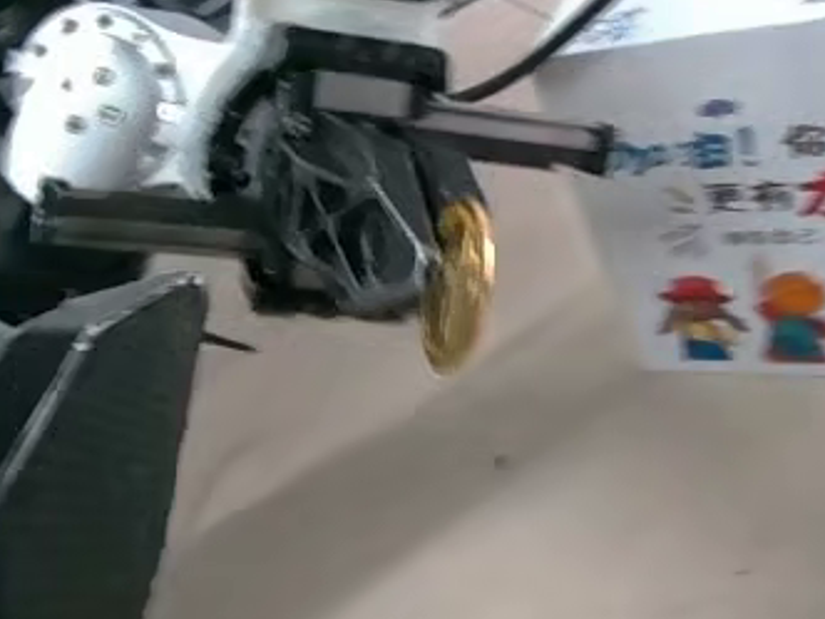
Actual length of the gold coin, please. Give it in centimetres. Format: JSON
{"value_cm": 3.9}
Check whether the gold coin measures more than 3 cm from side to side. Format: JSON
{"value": false}
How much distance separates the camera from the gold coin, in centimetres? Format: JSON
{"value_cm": 20.6}
